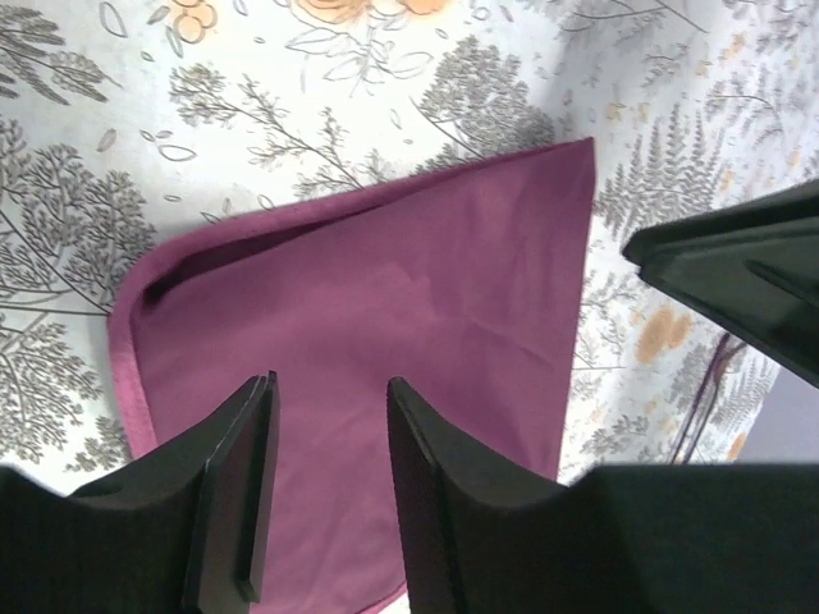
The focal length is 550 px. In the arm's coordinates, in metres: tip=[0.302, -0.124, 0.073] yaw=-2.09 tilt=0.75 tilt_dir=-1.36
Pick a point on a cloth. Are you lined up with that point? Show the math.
Cloth: at (312, 291)
Where the gripper would land if it went straight down: (233, 311)
Gap right in the image ≈ 0.033 m
Gap up in the image ≈ 0.000 m
Image right, in the arm's axes = (cos(yaw), sin(yaw)) = (cos(-2.09), sin(-2.09)) = (-0.496, -0.868)
Image up, in the arm's axes = (-sin(yaw), cos(yaw)) = (0.868, -0.496)
Move = gap right × image right + gap up × image up = 0.033 × (-0.496, -0.868) + 0.000 × (0.868, -0.496) = (-0.016, -0.029) m
Target = tip + move = (0.302, -0.124) + (-0.016, -0.029) = (0.286, -0.153) m
Length of the move = √((-0.016)² + (-0.029)²) = 0.033 m
Lined up (within 0.02 m)? 0.033 ≥ 0.02, so no
